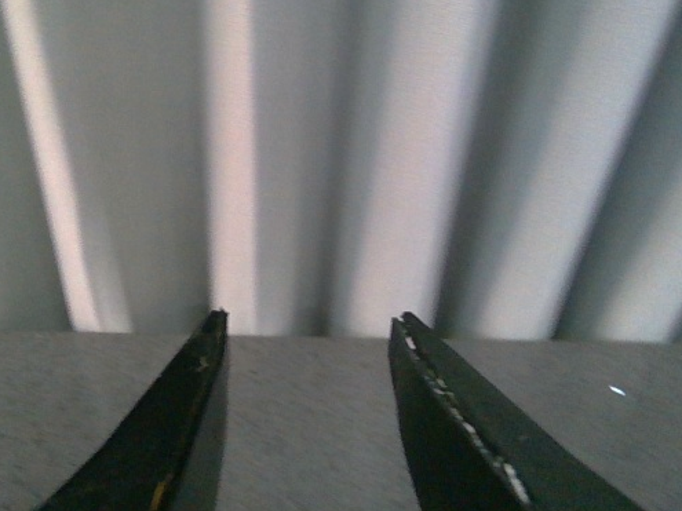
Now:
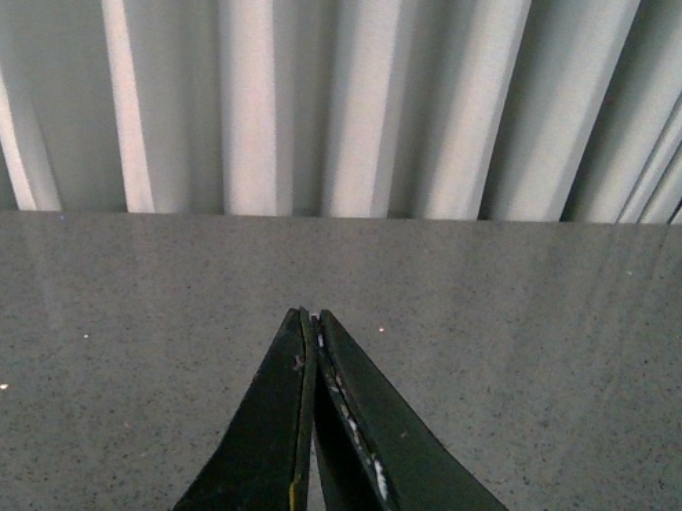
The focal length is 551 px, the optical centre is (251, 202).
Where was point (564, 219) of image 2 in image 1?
out of view
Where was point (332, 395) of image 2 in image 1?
on the gripper
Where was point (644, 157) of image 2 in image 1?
out of view
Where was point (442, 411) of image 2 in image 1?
out of view
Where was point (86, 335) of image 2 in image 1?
out of view
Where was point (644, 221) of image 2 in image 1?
out of view
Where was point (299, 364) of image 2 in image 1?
on the gripper
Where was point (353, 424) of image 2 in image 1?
on the gripper
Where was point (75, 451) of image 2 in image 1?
out of view
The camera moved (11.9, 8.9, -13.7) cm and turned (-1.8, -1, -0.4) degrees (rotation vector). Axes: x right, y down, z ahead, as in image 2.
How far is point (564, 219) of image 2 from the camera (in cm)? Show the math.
Same point in image 1: out of view, so can't triangulate
Depth: about 62.0 cm
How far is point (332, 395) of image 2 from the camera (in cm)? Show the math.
Same point in image 1: it moves with the camera, so can't triangulate
Depth: about 7.5 cm
